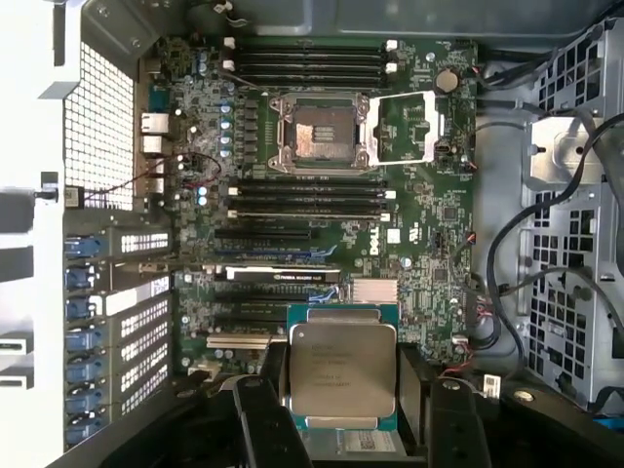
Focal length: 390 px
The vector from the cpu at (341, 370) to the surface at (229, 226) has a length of 238 mm.
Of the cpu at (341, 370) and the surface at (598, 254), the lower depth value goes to the cpu at (341, 370).
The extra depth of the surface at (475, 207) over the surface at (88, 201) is 119 mm.
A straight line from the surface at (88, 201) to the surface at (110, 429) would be 218 mm long.
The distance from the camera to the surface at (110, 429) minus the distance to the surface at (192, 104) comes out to -278 mm.
